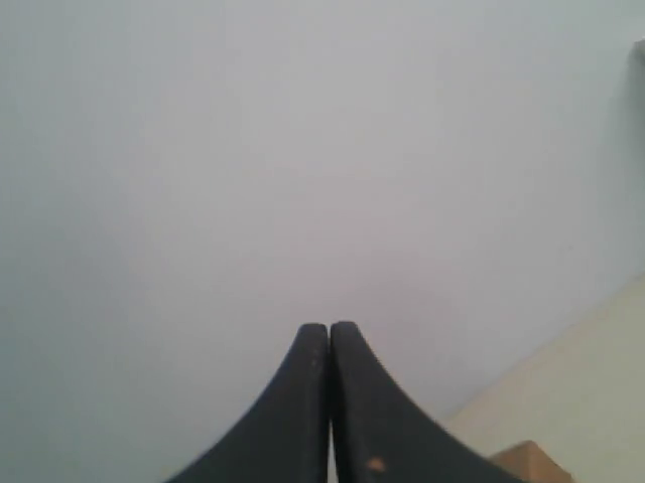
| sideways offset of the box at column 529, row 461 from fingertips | 14.7 cm right |
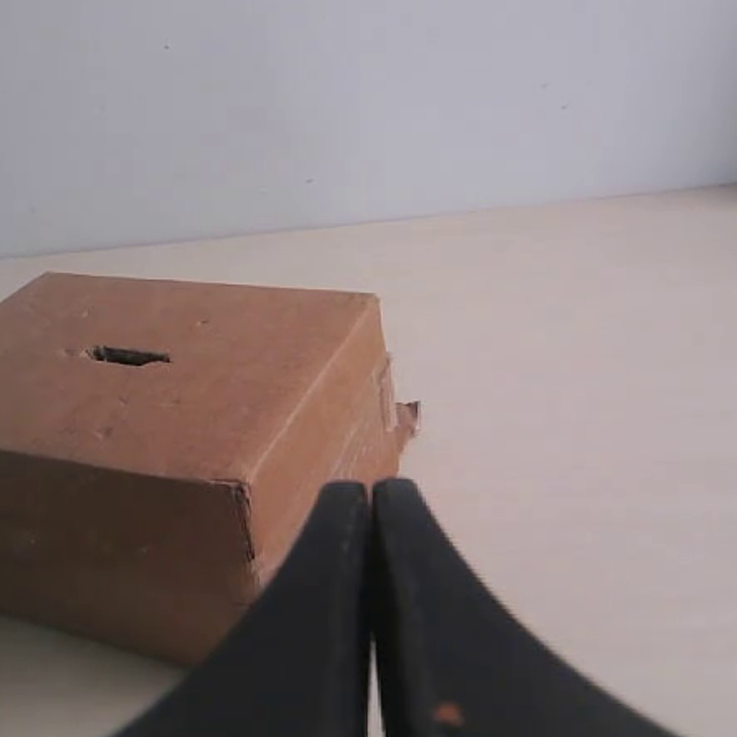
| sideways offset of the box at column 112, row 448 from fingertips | 9.0 cm left |
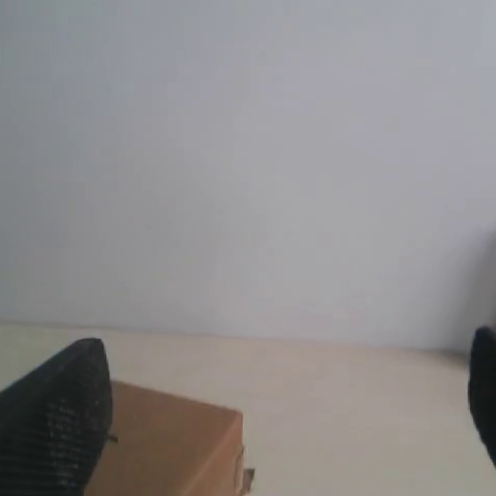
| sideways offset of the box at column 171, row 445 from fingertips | 7.9 cm left |
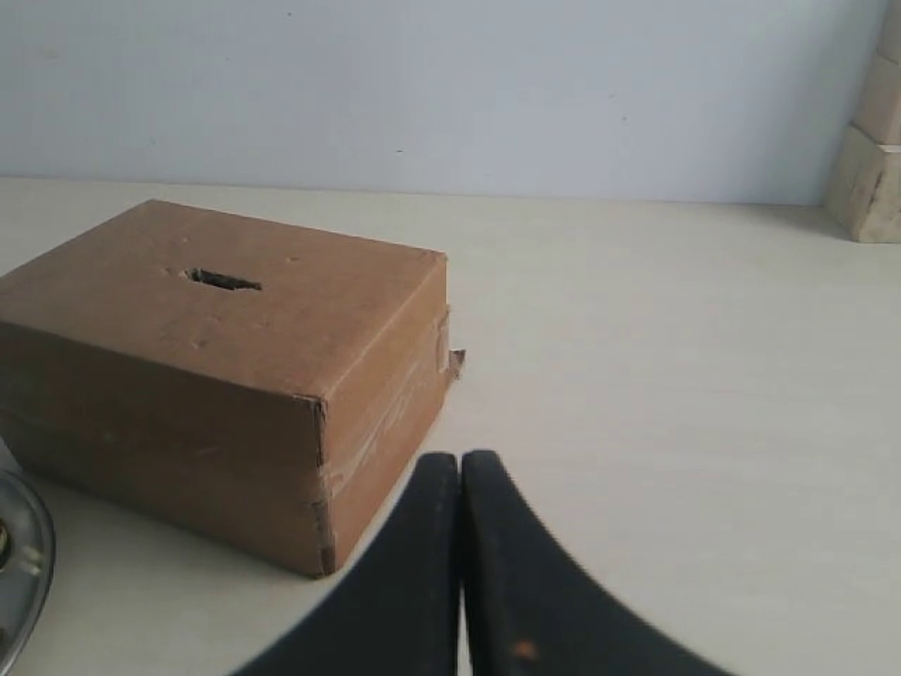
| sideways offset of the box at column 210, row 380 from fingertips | 9.6 cm left |
